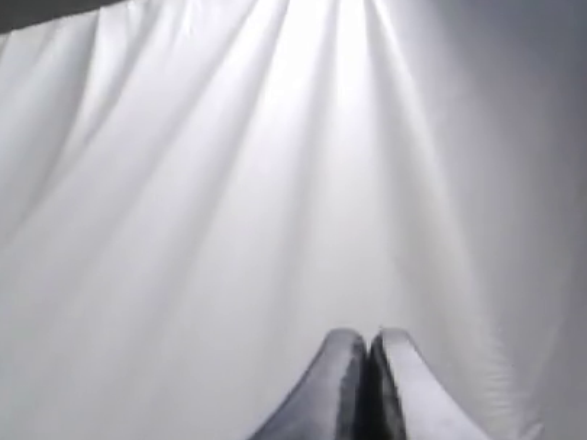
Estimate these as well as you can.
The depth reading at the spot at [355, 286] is 86.2 centimetres.
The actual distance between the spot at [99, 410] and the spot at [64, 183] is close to 29.9 centimetres.
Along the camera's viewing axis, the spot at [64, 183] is 98.9 centimetres out.
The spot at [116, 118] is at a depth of 97.1 centimetres.
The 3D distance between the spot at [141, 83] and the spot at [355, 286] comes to 39.1 centimetres.
